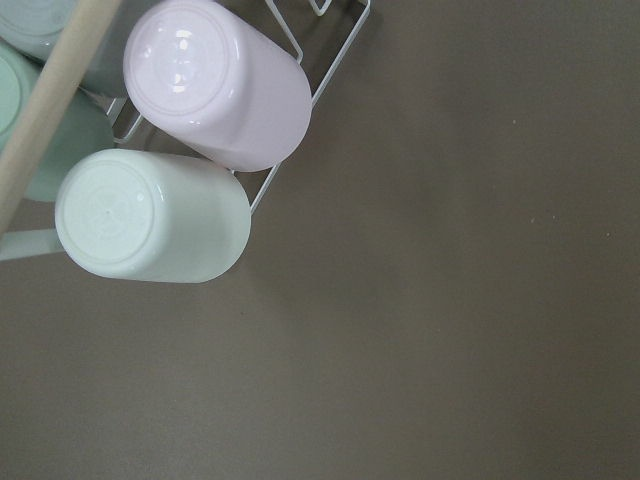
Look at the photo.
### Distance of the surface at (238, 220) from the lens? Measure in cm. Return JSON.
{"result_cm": 26.0}

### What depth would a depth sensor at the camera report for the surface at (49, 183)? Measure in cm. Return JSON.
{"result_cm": 25.0}

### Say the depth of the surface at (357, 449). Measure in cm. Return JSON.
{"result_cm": 37.4}

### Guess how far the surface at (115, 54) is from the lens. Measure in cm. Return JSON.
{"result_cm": 22.8}

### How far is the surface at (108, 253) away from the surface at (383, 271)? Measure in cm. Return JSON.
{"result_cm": 21.1}

